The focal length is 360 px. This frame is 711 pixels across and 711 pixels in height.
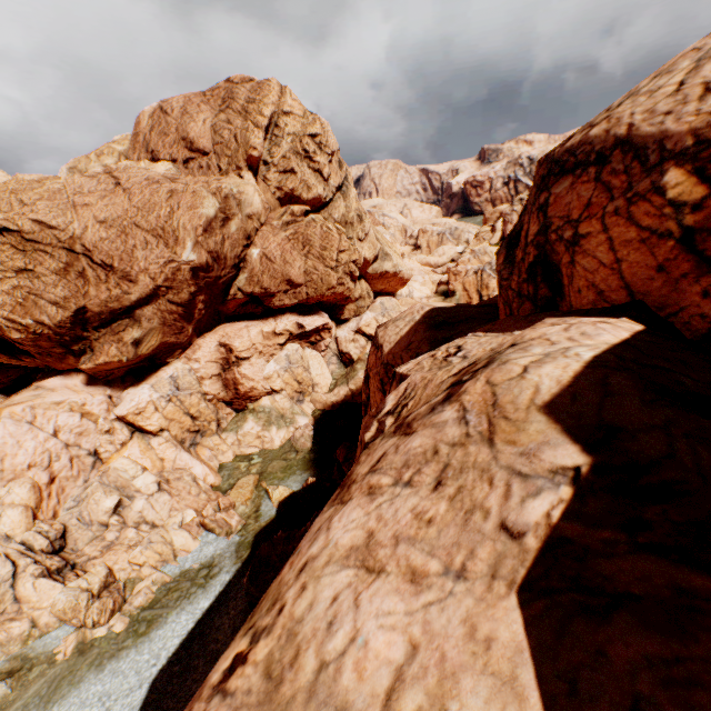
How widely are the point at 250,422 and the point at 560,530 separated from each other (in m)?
34.2

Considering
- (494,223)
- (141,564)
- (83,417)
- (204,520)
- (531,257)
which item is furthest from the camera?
(494,223)

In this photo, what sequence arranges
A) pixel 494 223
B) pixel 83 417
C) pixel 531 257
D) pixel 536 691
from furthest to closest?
pixel 494 223 > pixel 83 417 > pixel 531 257 > pixel 536 691

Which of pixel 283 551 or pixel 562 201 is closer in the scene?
pixel 562 201

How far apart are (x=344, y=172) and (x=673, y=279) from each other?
4042 cm

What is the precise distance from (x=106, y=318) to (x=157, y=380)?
6863 millimetres

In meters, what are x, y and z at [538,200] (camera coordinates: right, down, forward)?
(6.17, -5.23, 12.01)

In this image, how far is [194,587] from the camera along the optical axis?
21.3 m

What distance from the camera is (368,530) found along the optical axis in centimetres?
595

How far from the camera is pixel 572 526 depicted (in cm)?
428

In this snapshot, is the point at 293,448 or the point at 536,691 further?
the point at 293,448

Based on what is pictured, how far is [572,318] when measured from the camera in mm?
9734

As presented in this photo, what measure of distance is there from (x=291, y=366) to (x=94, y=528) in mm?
20751

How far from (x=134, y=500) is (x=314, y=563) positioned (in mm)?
25474

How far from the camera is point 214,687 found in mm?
4965

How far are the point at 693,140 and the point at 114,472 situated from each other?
33.1 m

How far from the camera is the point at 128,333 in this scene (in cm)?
2808

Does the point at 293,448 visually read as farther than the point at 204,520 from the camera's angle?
Yes

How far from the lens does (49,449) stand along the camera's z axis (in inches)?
999

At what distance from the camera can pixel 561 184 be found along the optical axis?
429 inches

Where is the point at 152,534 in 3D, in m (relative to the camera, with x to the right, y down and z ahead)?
(-13.73, 12.15, 24.08)

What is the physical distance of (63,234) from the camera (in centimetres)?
2503

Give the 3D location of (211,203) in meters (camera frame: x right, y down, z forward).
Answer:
(-12.01, -12.66, 29.69)
